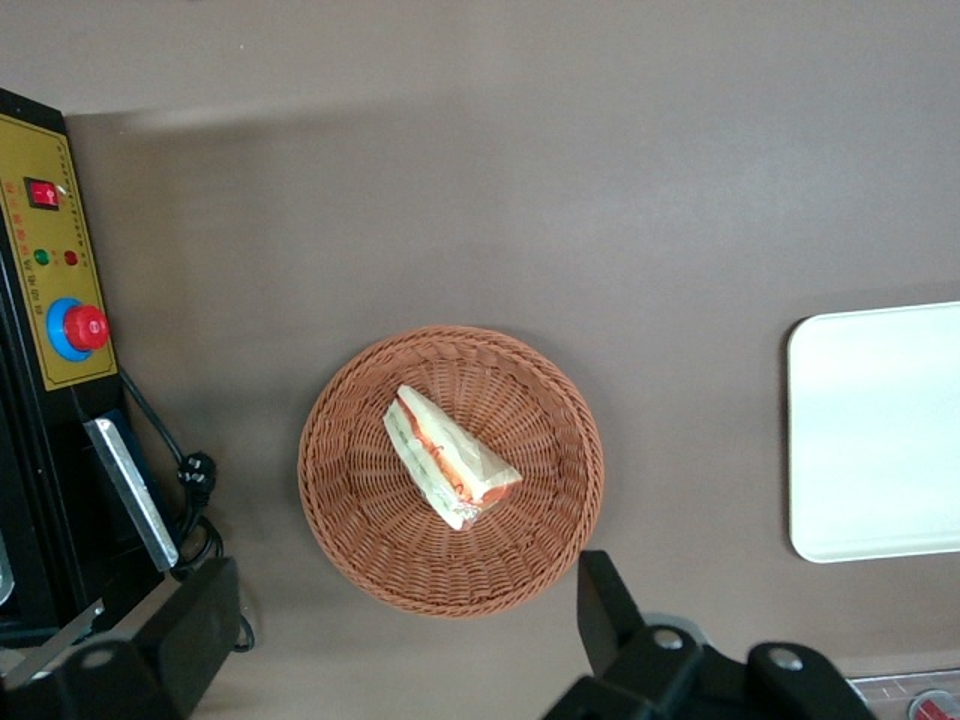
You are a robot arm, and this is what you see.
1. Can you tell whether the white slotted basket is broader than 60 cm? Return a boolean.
No white slotted basket visible.
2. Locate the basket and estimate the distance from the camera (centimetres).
(353, 509), 60.0 cm
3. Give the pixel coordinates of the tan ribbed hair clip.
Tan ribbed hair clip not visible.
